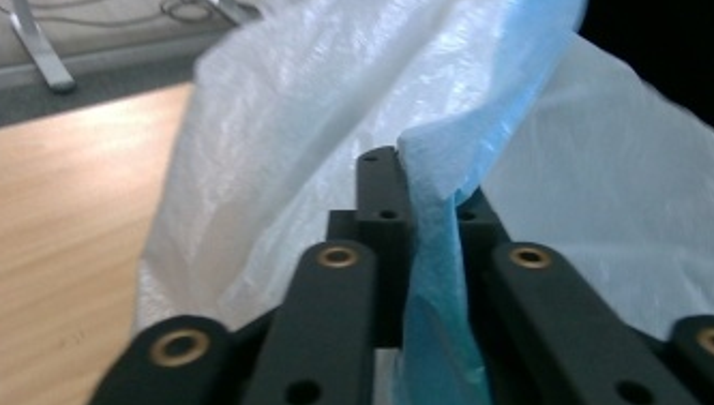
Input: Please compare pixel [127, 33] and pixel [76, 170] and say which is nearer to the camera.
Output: pixel [76, 170]
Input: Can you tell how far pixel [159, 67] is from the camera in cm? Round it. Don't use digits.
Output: one hundred sixty-seven centimetres
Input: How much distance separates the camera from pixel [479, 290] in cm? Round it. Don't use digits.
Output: eight centimetres
